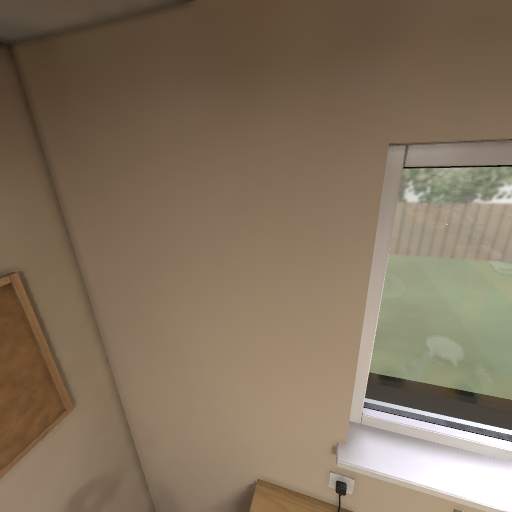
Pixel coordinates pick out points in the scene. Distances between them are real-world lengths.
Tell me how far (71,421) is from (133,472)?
59.5 cm

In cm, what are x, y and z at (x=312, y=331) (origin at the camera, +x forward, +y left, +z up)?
(72.6, -16.2, -21.7)

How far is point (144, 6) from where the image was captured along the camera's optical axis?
0.538 meters

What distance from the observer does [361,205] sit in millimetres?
569

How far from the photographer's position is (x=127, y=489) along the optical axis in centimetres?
125.0

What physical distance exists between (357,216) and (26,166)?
3.072ft

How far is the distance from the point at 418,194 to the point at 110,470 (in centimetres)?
261.0

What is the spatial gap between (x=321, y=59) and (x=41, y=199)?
0.873 metres

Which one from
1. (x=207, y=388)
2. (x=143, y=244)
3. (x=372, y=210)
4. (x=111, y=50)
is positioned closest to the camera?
(x=372, y=210)

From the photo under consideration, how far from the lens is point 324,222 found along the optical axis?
23.87 inches

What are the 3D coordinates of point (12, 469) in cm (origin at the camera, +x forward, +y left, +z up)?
(76.8, 73.9, -64.8)

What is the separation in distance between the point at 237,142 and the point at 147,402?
1129mm

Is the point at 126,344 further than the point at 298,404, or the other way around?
the point at 126,344

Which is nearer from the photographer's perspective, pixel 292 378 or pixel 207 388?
pixel 292 378

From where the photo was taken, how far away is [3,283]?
0.694 metres

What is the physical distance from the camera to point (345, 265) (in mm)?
628

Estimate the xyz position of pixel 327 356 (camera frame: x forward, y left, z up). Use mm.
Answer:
(741, -209, -294)

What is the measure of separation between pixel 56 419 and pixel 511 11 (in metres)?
1.515

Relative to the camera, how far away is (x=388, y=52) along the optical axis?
46.3cm

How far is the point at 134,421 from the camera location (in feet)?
3.935

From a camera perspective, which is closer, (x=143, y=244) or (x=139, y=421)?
(x=143, y=244)

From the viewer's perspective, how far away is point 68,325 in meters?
0.900

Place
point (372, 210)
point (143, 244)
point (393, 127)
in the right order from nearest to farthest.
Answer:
point (393, 127) → point (372, 210) → point (143, 244)
